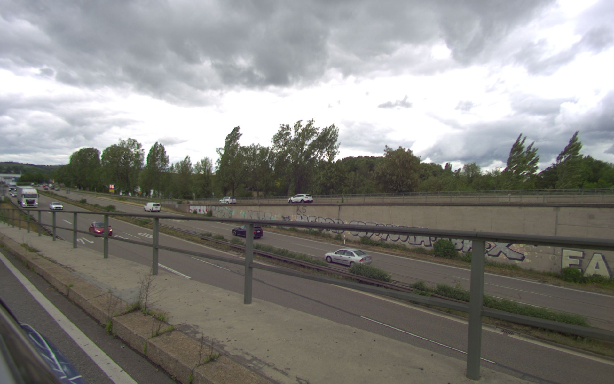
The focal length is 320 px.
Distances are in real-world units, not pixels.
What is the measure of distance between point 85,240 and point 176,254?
1282cm

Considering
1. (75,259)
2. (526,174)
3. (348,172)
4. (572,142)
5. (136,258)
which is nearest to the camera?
(75,259)

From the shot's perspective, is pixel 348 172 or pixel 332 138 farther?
pixel 332 138

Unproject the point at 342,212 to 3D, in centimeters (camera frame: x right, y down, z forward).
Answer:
(513, 267, 4062)

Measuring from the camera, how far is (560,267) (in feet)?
85.9

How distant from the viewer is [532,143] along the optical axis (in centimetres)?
4245

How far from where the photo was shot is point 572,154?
1324 inches

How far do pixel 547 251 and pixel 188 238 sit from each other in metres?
35.1

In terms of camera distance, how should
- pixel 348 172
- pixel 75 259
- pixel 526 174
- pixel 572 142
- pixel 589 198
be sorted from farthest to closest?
1. pixel 348 172
2. pixel 526 174
3. pixel 572 142
4. pixel 589 198
5. pixel 75 259

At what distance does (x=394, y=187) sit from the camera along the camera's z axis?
45.5 metres

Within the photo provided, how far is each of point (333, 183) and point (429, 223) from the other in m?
21.0

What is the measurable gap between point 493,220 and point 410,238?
8.21 meters

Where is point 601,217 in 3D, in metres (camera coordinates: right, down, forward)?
(23.09, 2.00, 24.59)

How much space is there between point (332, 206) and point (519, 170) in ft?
72.6

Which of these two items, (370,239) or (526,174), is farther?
(526,174)

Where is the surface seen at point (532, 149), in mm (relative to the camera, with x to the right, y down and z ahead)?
(30437, -5346, 42107)

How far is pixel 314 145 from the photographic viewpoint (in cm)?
6461

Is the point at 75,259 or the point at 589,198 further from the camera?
the point at 589,198

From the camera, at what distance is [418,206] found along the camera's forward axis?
34.1 meters

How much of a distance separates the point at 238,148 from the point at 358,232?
4231 cm

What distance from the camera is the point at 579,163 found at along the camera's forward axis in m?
34.1

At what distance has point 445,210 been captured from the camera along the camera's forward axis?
106 ft

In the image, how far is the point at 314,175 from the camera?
213 feet
